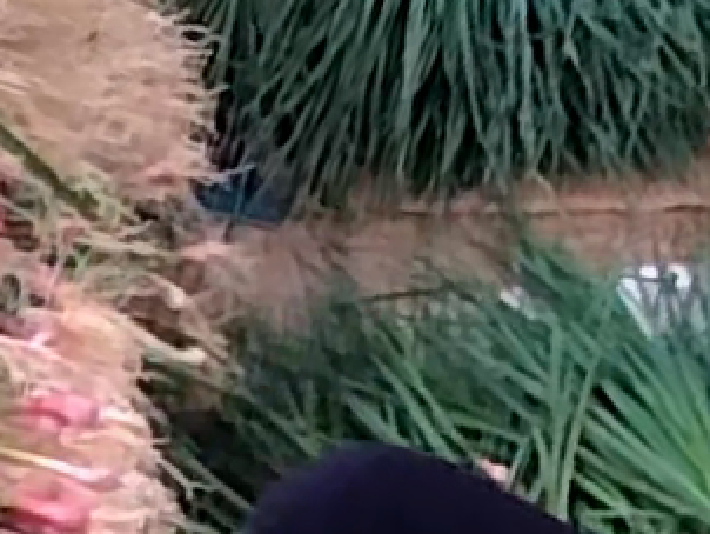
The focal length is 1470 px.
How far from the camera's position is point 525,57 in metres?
1.389

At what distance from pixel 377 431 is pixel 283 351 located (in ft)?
0.430

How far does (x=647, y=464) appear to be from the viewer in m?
1.032

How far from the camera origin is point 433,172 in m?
1.403

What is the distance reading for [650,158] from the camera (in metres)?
1.397

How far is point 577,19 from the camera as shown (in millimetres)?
1400

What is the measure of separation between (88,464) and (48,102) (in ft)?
0.629

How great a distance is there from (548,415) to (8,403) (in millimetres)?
452

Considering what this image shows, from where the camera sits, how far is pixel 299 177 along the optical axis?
1.435m

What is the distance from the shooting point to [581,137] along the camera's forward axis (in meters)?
1.394

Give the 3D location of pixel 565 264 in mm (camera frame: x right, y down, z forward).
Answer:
(187, -2, 1306)

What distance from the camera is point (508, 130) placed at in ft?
4.549

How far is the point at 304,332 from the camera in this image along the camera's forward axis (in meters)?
1.229

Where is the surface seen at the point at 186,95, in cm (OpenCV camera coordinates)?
(-11.4, -11.6, 98.8)

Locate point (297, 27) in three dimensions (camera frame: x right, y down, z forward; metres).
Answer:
(-0.062, -0.257, 1.560)
